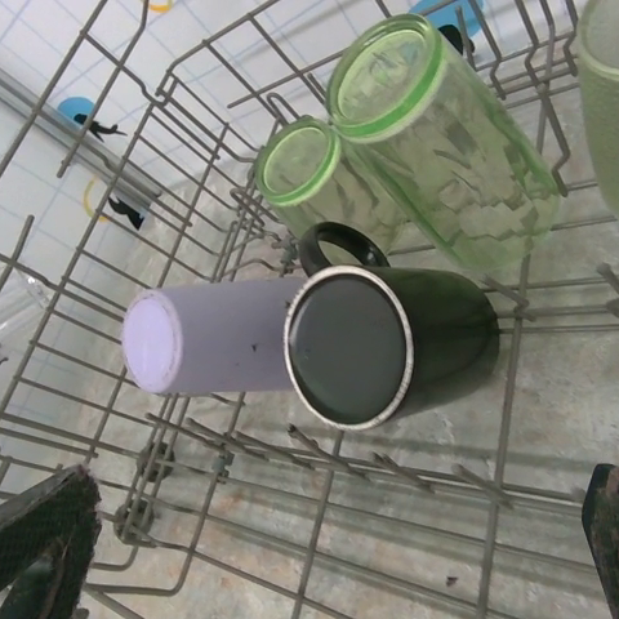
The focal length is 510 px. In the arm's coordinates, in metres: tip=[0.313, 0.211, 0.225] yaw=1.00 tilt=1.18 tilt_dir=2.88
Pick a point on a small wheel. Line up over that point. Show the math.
Small wheel: at (161, 470)
Spot straight below the gripper: (613, 598)
Error right in the picture ≈ -0.302 m
Error up in the picture ≈ 0.107 m
Picture right, in the arm's axes = (cos(yaw), sin(yaw)) = (cos(1.00), sin(1.00)) = (0.540, 0.841)
Picture up, in the arm's axes = (-sin(yaw), cos(yaw)) = (-0.841, 0.540)
Move = error right × picture right + error up × picture up = -0.302 × (0.540, 0.841) + 0.107 × (-0.841, 0.540) = (-0.253, -0.196) m
New position = tip + move = (0.313, 0.211) + (-0.253, -0.196) = (0.060, 0.015) m
Distance to move = √((-0.253)² + (-0.196)²) = 0.320 m
Lined up before moving (within 0.02 m)? 0.320 ≥ 0.02, so no
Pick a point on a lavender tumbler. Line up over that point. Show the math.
Lavender tumbler: at (210, 338)
Spot straight below the gripper: (613, 598)
Error right in the picture ≈ -0.144 m
Error up in the picture ≈ 0.128 m
Picture right, in the arm's axes = (cos(yaw), sin(yaw)) = (cos(1.00), sin(1.00)) = (0.540, 0.841)
Picture up, in the arm's axes = (-sin(yaw), cos(yaw)) = (-0.841, 0.540)
Move = error right × picture right + error up × picture up = -0.144 × (0.540, 0.841) + 0.128 × (-0.841, 0.540) = (-0.185, -0.052) m
New position = tip + move = (0.313, 0.211) + (-0.185, -0.052) = (0.128, 0.159) m
Distance to move = √((-0.185)² + (-0.052)²) = 0.192 m
Lined up before moving (within 0.02 m)? 0.192 ≥ 0.02, so no
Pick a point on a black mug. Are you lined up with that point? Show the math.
Black mug: at (384, 342)
Spot straight below the gripper: (613, 598)
Error right in the picture ≈ -0.041 m
Error up in the picture ≈ 0.095 m
Picture right, in the arm's axes = (cos(yaw), sin(yaw)) = (cos(1.00), sin(1.00)) = (0.540, 0.841)
Picture up, in the arm's axes = (-sin(yaw), cos(yaw)) = (-0.841, 0.540)
Move = error right × picture right + error up × picture up = -0.041 × (0.540, 0.841) + 0.095 × (-0.841, 0.540) = (-0.102, 0.017) m
New position = tip + move = (0.313, 0.211) + (-0.102, 0.017) = (0.211, 0.228) m
Distance to move = √((-0.102)² + 0.017²) = 0.103 m
Lined up (within 0.02 m)? 0.103 ≥ 0.02, so no
